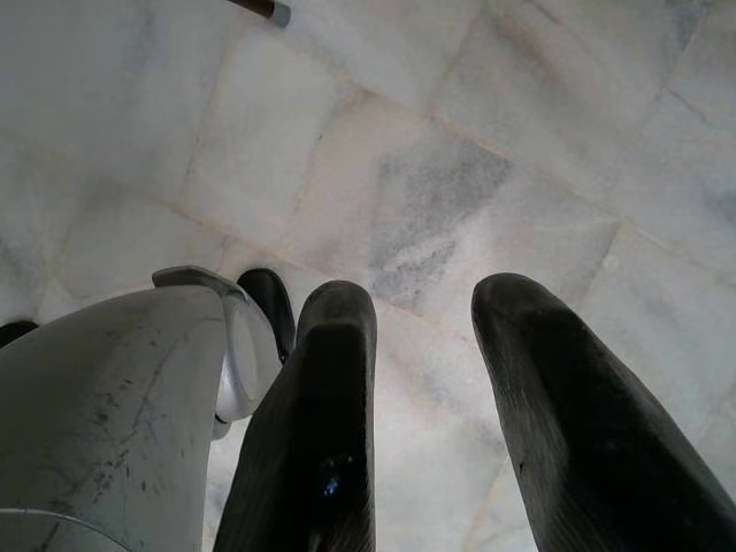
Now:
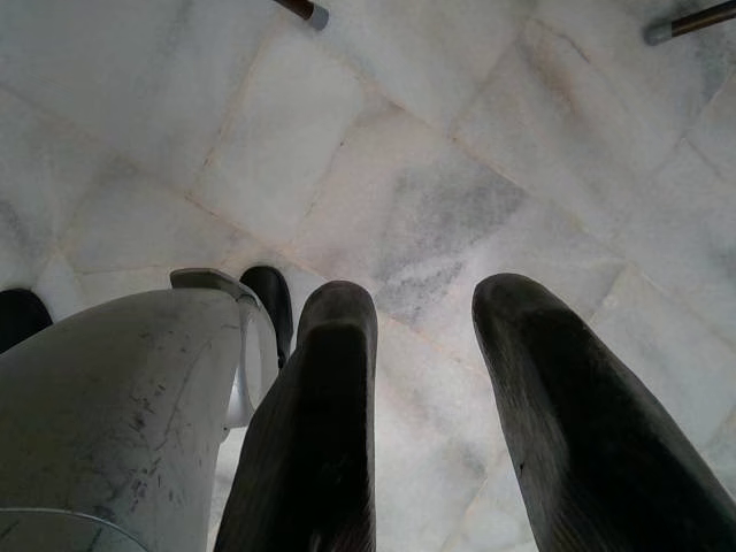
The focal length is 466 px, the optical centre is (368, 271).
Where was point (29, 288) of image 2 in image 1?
[30, 319]
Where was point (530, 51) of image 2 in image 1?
[498, 20]
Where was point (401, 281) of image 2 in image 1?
[397, 266]
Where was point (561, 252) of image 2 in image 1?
[554, 218]
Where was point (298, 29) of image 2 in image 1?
[262, 28]
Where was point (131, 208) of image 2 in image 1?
[120, 227]
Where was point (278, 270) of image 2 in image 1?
[273, 271]
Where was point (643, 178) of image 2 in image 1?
[628, 134]
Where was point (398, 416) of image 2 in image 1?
[411, 402]
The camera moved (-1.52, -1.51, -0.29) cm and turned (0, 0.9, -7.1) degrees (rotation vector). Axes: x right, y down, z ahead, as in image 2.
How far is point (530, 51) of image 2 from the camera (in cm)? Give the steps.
In image 1: (498, 20)
Lens distortion: small
Without the rotation = (498, 20) rotated by (0, -0.9, 7.1) degrees = (520, 39)
Parallax in y = 39 − 51 = -12 px
Pixels from centre = 39 − 271 = -232 px
Depth = (focal length × move down − pixels from centre × move ahead) ÷ parallax = (466 × (-1.51) − (-232) × (-0.29)) ÷ (-12) = (-703.66 − 67.28) ÷ (-12) = -770.94 ÷ (-12) = 64.2 cm
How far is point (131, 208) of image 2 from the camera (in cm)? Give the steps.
In image 1: (120, 227)
Lens distortion: small
Without the rotation = (120, 227) rotated by (0, -0.9, 7.1) degrees = (118, 196)
Parallax in x = 118 − 131 = -13 px
Pixels from centre = 118 − 368 = -250 px
Depth = (focal length × move right − pixels from centre × move ahead) ÷ parallax = (466 × (-1.52) − (-250) × (-0.29)) ÷ (-13) = (-708.32 − 72.5) ÷ (-13) = -780.82 ÷ (-13) = 60.1 cm
